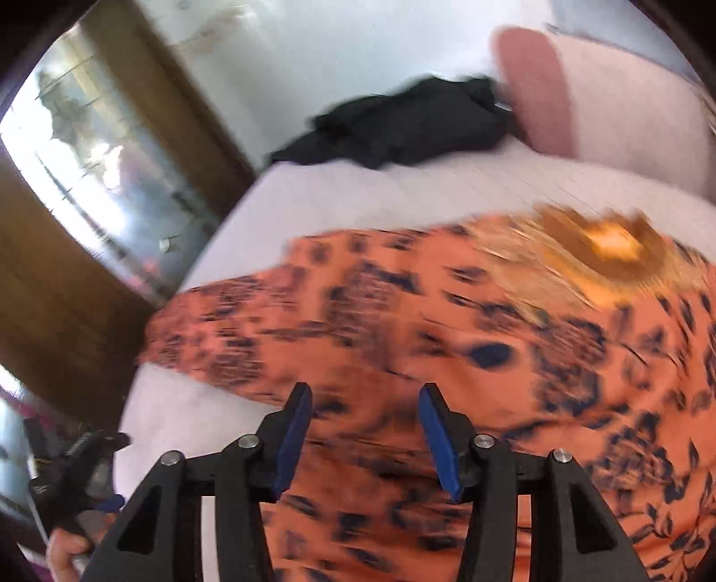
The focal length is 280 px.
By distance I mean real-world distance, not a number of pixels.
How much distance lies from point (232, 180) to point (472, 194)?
787 mm

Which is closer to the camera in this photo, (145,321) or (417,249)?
(417,249)

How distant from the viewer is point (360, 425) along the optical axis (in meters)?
0.173

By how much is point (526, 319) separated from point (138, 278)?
0.812 meters

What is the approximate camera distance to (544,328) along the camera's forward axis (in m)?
0.171

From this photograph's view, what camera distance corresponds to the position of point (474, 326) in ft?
0.624

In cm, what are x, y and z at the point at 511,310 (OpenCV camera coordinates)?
(11.4, -0.3, 18.7)

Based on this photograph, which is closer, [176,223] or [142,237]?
[142,237]

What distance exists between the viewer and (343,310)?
23.8 cm

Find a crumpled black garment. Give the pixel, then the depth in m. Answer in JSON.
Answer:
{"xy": [403, 121], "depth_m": 0.313}

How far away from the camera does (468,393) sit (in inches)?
6.52

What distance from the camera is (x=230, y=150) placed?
0.707 metres

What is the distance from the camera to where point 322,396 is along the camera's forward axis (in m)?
0.198

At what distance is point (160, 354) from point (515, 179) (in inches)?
22.91

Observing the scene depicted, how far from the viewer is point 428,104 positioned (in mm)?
299

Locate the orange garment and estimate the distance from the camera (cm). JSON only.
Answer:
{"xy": [448, 340], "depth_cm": 19.0}

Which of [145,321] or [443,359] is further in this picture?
[145,321]

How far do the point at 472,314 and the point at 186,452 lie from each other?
1.057ft

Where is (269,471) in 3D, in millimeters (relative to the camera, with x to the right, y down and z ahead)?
(-26, 43, 63)
